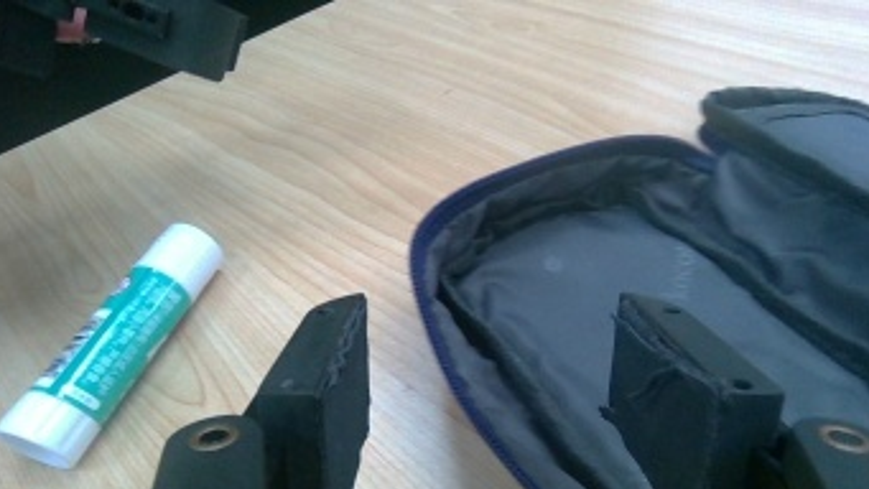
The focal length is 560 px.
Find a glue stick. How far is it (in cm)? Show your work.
Position in the image: (110, 345)
Endpoints: (26, 455), (213, 240)
Apparent span = √((213 − 26)² + (455 − 240)²) = 285 px
Real span ≈ 9.7 cm
Distance from the camera = focal length × real span / apparent span = 560 × 9.7 / 285 = 19.1 cm
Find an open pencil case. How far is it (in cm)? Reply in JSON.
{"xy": [595, 253], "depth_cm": 20.7}
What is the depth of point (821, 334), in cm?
17.4
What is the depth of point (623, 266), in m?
0.202
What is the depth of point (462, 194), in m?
0.183
